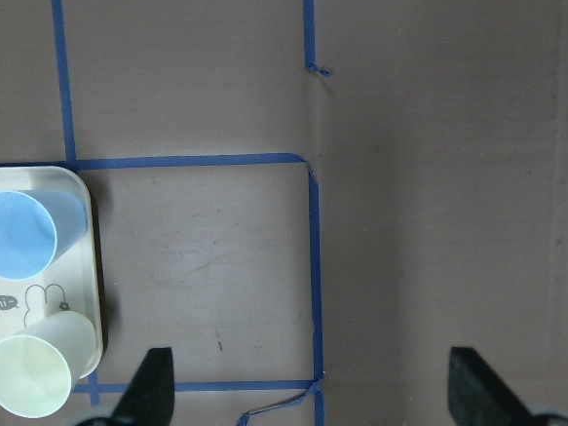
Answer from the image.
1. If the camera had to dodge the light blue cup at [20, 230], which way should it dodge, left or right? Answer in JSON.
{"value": "right"}
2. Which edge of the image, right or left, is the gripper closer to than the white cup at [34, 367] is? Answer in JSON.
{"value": "right"}
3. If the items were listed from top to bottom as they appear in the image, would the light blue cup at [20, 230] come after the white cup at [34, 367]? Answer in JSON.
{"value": "no"}
